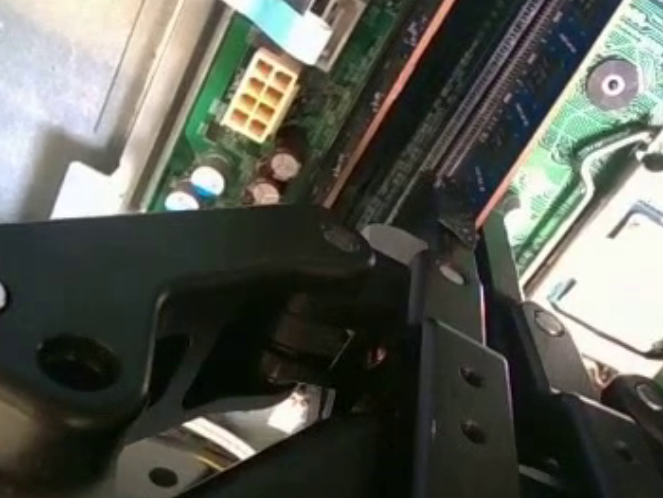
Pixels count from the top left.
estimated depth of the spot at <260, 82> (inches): 6.5
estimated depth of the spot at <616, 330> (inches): 7.5
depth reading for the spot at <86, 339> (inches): 3.0
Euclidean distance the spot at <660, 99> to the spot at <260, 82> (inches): 3.5
